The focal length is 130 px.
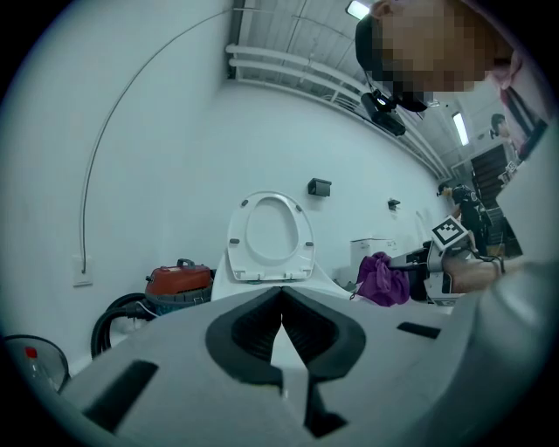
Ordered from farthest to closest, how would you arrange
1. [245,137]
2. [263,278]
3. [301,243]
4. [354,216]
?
[354,216], [245,137], [301,243], [263,278]

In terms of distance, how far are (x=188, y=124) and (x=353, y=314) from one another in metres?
1.50

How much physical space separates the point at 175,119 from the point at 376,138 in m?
2.66

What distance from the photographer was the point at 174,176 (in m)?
0.80

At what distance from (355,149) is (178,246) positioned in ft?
6.61

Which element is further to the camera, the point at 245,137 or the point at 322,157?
the point at 322,157

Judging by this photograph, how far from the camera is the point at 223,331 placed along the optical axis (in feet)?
0.17

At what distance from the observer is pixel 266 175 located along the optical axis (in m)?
1.00

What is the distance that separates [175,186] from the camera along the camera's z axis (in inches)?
31.57

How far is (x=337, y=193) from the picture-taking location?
3.783 feet

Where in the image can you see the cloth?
(383, 278)

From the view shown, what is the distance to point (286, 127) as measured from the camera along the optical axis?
1168mm

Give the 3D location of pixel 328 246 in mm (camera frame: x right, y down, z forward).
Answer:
(399, 193, 1019)

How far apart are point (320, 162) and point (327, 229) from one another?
64.0 cm

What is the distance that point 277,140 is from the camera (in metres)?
1.10

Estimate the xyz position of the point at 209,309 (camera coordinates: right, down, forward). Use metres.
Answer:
(-0.045, 0.056, 0.070)

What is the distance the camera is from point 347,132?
142.2 cm

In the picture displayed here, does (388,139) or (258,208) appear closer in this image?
(258,208)
